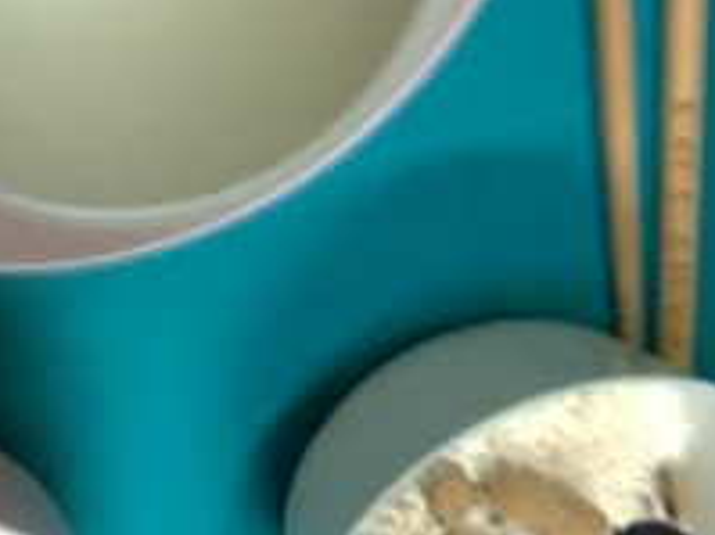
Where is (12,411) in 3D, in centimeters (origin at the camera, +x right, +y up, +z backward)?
(-7.5, -3.2, -25.1)

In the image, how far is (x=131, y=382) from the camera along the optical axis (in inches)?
10.14

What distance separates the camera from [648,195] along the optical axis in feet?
0.915

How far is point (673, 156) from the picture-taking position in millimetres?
272

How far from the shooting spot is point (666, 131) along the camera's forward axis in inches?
10.63

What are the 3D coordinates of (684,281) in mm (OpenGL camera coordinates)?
(72, -2, -288)

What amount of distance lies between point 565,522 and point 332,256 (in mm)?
79

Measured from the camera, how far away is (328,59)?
0.486 feet

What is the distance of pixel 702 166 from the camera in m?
0.276

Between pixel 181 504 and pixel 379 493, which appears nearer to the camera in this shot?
pixel 379 493

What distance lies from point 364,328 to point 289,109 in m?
0.129

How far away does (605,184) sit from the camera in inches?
10.81

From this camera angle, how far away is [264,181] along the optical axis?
144 mm

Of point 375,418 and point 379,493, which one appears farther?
point 375,418

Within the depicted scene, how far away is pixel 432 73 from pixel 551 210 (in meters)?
0.046

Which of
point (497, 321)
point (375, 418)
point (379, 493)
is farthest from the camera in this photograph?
point (497, 321)

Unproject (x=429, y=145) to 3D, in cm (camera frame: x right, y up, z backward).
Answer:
(1.4, 2.6, -25.5)

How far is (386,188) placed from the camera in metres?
0.256

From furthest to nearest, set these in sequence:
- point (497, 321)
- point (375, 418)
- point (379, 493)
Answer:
1. point (497, 321)
2. point (375, 418)
3. point (379, 493)

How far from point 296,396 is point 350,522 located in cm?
4.1

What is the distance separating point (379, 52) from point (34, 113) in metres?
0.043
